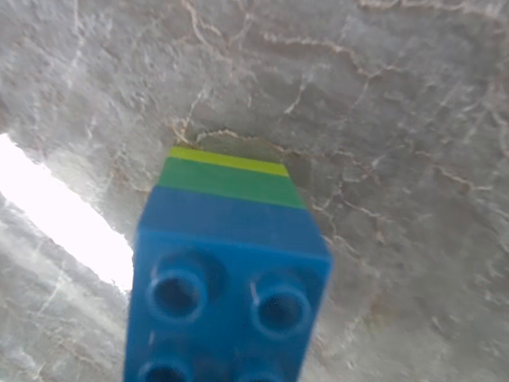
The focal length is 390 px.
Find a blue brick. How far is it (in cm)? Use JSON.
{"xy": [232, 259], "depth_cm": 6.3}
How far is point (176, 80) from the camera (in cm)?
9.9
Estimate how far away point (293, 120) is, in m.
0.102
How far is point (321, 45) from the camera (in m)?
0.096
